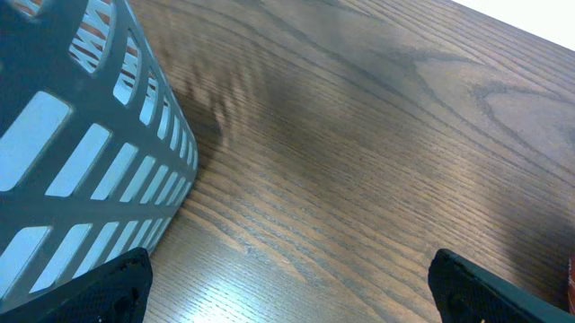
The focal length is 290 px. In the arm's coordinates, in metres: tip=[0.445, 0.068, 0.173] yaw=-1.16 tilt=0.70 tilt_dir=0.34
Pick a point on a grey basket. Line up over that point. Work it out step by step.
Grey basket: at (99, 152)
Going straight down, the gripper lands at: (276, 246)
Error right in the picture ~ -0.065 m
Error up in the picture ~ 0.037 m
Picture right, in the arm's axes = (cos(yaw), sin(yaw)) = (cos(-1.16), sin(-1.16)) = (0.399, -0.917)
Picture up, in the arm's axes = (-sin(yaw), cos(yaw)) = (0.917, 0.399)
Move = error right * picture right + error up * picture up = -0.065 * (0.399, -0.917) + 0.037 * (0.917, 0.399) = (0.008, 0.074) m
New position = tip + move = (0.445, 0.068) + (0.008, 0.074) = (0.453, 0.142) m
Distance to move = sqrt(0.008**2 + 0.074**2) = 0.074 m
Lined up before the move (within 0.02 m)? 0.074 >= 0.02, so no
